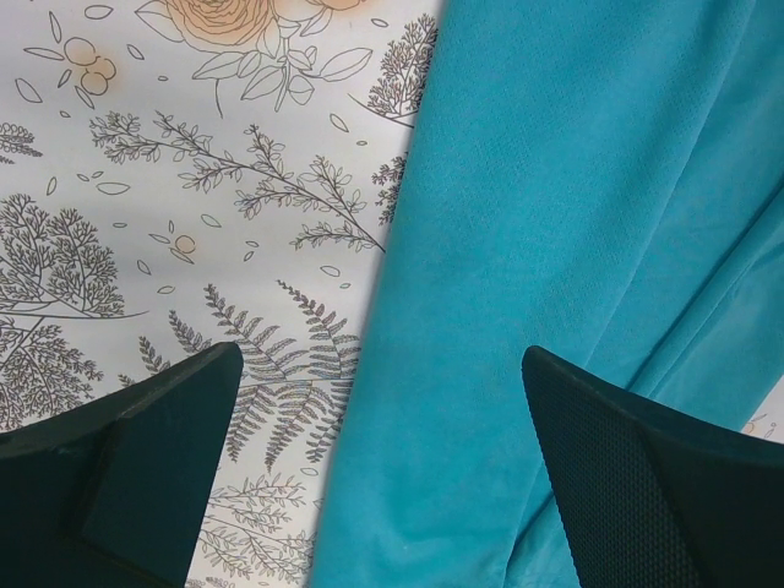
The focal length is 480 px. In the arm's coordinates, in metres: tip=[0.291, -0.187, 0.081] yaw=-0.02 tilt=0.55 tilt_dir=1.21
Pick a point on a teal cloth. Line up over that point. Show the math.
Teal cloth: at (589, 214)
Where the gripper would land: (349, 288)
Offset right in the picture ≈ 0.101 m
Offset up in the picture ≈ 0.031 m
Picture right, in the arm's axes = (cos(yaw), sin(yaw)) = (cos(-0.02), sin(-0.02)) = (1.000, -0.020)
Picture up, in the arm's axes = (-sin(yaw), cos(yaw)) = (0.020, 1.000)
Move = offset right * picture right + offset up * picture up = 0.101 * (1.000, -0.020) + 0.031 * (0.020, 1.000) = (0.102, 0.029) m
Goal = tip + move = (0.291, -0.187) + (0.102, 0.029) = (0.393, -0.158) m
Distance to move = sqrt(0.102^2 + 0.029^2) = 0.106 m
Lined up before the move (within 0.02 m)? 0.106 >= 0.02, so no
